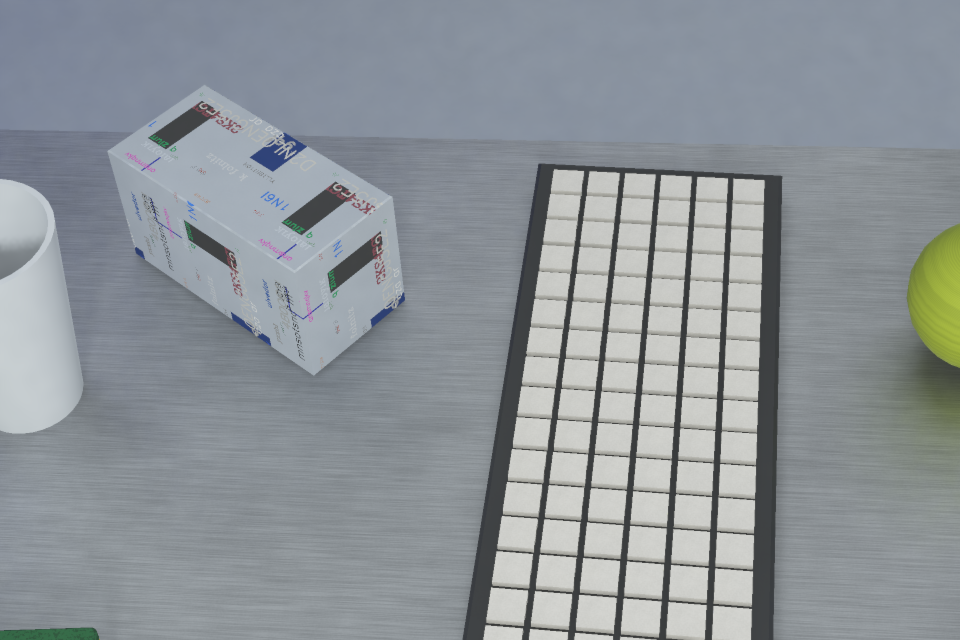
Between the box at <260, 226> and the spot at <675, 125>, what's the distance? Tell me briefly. Just about 143.3 centimetres.
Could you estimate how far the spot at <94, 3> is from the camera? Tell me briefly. Close to 242.9 centimetres.
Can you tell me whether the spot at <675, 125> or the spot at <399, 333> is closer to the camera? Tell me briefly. Should be the spot at <399, 333>.
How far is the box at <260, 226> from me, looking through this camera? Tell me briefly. Close to 81.7 centimetres.
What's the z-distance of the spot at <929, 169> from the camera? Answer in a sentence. It's about 92.8 centimetres away.
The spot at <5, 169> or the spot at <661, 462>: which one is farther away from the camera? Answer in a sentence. I think the spot at <5, 169>.
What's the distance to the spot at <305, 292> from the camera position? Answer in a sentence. It's about 81.0 centimetres away.
